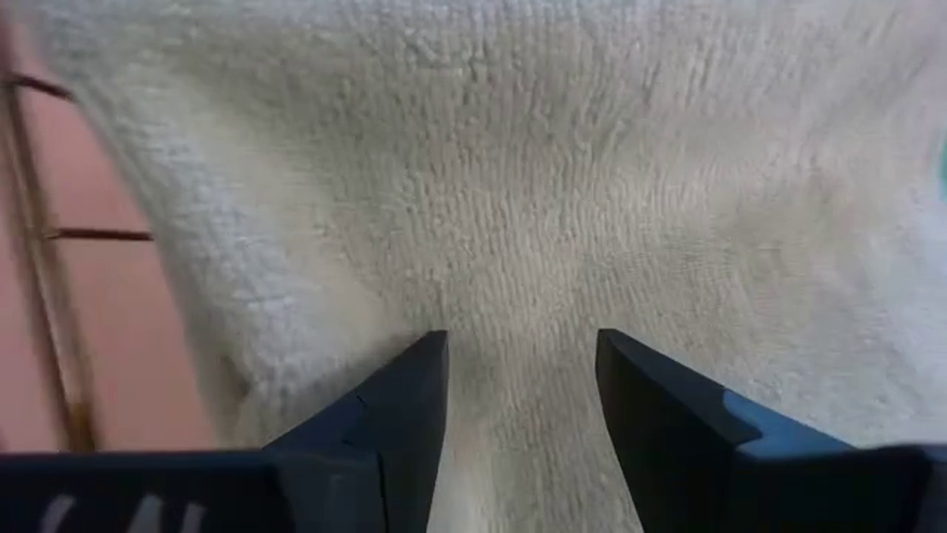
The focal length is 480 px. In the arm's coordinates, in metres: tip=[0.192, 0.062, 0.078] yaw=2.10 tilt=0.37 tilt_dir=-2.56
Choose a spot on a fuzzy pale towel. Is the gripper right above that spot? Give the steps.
Fuzzy pale towel: pixel (503, 194)
Spot straight below the gripper: (518, 338)
Gap right in the picture ≈ -0.005 m
Gap up in the picture ≈ 0.038 m
Picture right, in the arm's axes = (cos(yaw), sin(yaw)) = (cos(2.10), sin(2.10)) = (-0.505, 0.863)
Picture up, in the arm's axes = (-sin(yaw), cos(yaw)) = (-0.863, -0.505)
Move = gap right × picture right + gap up × picture up = -0.005 × (-0.505, 0.863) + 0.038 × (-0.863, -0.505) = (-0.030, -0.024) m
Goal = tip + move = (0.192, 0.062) + (-0.030, -0.024) = (0.162, 0.038) m
Distance to move = √((-0.030)² + (-0.024)²) = 0.038 m
Lined up (within 0.02 m)? 0.038 ≥ 0.02, so no
